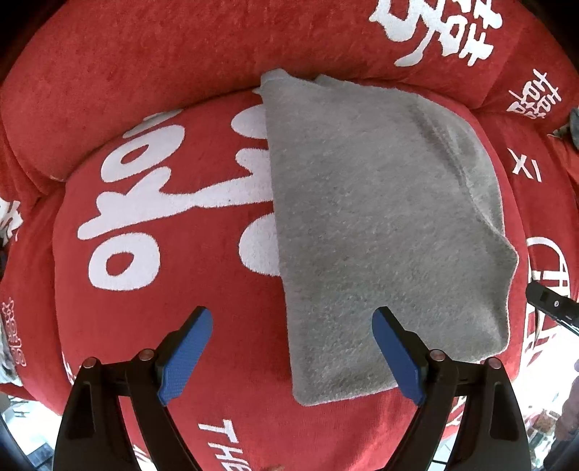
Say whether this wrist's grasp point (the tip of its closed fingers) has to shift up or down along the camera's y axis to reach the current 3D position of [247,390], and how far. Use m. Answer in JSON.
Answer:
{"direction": "down", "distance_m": 0.089}

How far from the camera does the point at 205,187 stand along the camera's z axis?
0.20m

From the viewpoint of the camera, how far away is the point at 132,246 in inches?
7.52

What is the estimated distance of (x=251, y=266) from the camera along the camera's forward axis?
179mm

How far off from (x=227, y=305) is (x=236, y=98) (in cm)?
23.8

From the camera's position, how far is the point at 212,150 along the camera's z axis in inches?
8.18

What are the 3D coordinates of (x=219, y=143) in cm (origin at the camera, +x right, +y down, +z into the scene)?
(-7.5, -11.0, 20.9)

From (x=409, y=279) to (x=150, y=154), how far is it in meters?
0.30

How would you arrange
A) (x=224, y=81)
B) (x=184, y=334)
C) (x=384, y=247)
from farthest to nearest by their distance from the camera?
(x=224, y=81), (x=384, y=247), (x=184, y=334)

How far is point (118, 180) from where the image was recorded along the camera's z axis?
21.0 cm

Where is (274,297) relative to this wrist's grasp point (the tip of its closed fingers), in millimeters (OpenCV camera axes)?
(-12, 6, 45)

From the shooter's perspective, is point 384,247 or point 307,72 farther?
point 307,72

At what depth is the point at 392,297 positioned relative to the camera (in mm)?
135

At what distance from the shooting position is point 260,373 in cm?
16.3

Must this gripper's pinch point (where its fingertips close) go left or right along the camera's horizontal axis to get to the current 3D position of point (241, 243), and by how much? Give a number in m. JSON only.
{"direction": "left", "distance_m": 0.040}

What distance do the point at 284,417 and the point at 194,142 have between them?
11.45 inches

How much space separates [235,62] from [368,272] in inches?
9.69

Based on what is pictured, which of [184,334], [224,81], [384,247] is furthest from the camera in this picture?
[224,81]

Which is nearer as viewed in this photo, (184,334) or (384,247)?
(184,334)

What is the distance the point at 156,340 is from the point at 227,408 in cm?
9.4

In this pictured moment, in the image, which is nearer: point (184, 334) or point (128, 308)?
point (184, 334)

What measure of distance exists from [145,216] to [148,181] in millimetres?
43

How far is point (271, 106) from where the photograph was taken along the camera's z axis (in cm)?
18.1

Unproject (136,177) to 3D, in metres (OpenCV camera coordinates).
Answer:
(-0.184, -0.083, 0.208)

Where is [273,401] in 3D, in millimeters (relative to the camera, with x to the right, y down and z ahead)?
(-14, 133, 156)

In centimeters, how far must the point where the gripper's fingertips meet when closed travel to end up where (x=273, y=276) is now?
5.0

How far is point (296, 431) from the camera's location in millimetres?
147
